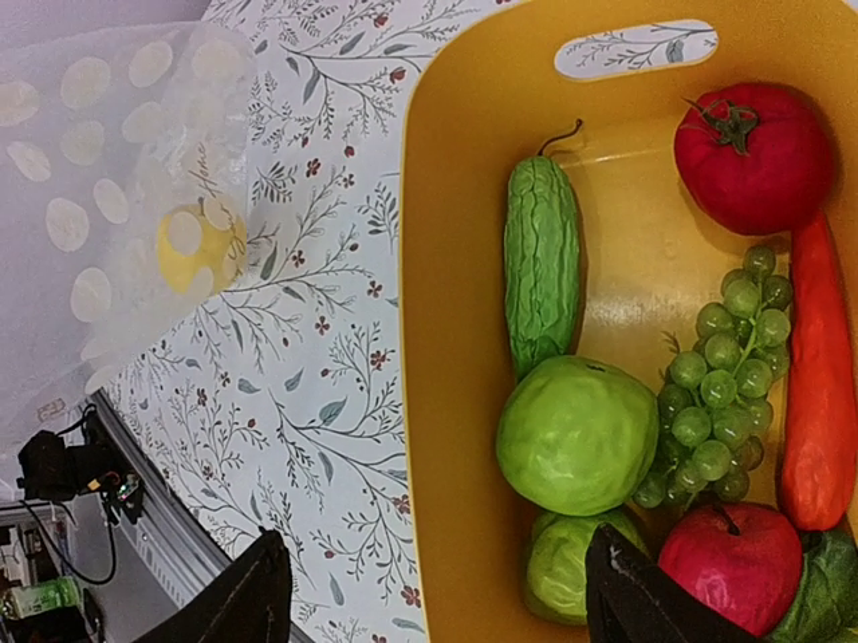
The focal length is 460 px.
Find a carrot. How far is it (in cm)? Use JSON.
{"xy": [818, 389], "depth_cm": 15.9}
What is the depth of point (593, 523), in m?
0.19
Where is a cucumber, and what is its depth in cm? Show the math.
Location: (539, 275)
Edge pixels: (504, 267), (581, 267)
Apparent size = 581 − 504 = 77 px
Actual size ≈ 4.1 cm
Depth = focal length × actual size / apparent size = 460 × 4.1 / 77 = 24.5 cm
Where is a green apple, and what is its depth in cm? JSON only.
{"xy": [577, 434], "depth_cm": 17.7}
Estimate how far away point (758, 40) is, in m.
0.15
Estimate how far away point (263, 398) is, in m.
0.37
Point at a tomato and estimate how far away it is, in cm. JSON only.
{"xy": [751, 153], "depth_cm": 15.6}
